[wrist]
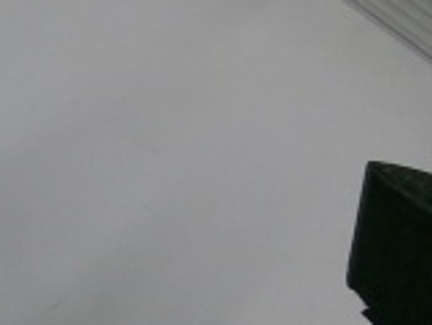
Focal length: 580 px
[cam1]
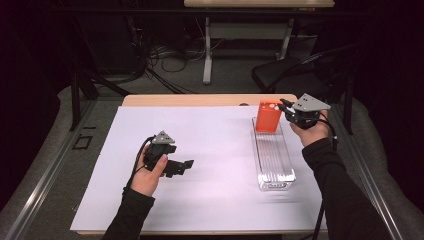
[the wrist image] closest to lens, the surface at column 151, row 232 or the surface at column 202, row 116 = surface at column 151, row 232
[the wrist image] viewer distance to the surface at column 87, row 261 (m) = 0.212
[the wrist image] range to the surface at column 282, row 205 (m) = 0.253
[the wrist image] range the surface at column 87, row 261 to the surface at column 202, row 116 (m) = 0.088
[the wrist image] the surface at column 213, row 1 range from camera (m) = 0.305
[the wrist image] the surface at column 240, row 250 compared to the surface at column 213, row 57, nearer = surface at column 240, row 250
